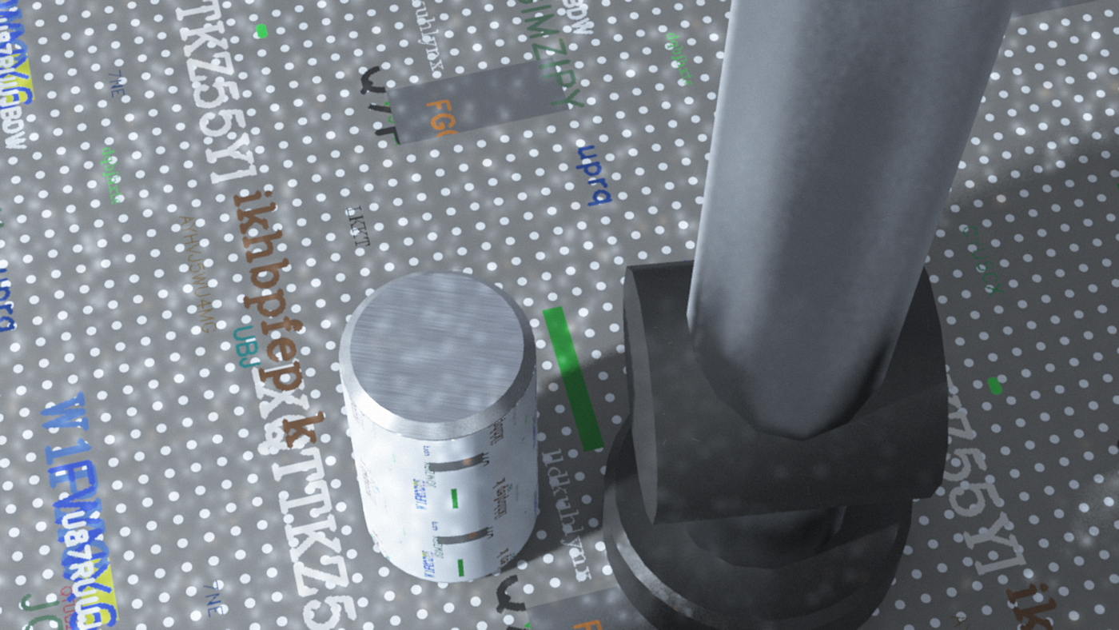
Measure the spot at 467,415 to the can at pixel 444,423, straight line. (in m) Tell me briefly. They're about 0.008 m apart.
i need the depth for the can at pixel 444,423
(in m) Tell me briefly. The camera is 0.687 m from the can at pixel 444,423.
how far is the spot at 635,552 from the spot at 678,544 in real life
(in m) Tell me briefly. Around 0.016 m, point to point.
Please determine how far apart the spot at 515,385 and the spot at 834,594 are. (in m) Tell me briefly. It's about 0.146 m.
Which one is more in the foreground, the spot at 515,385 or the spot at 58,509? Tell me briefly. Closer: the spot at 515,385
